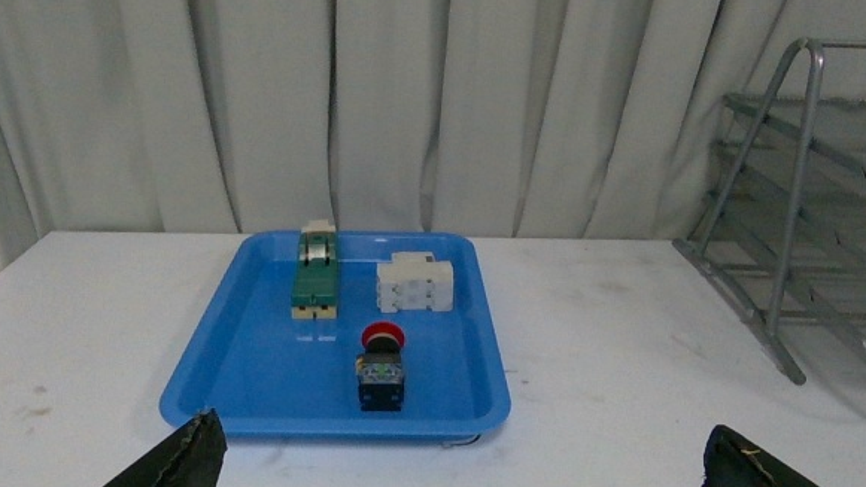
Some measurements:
fingertips → the blue tray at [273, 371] (inches): 18
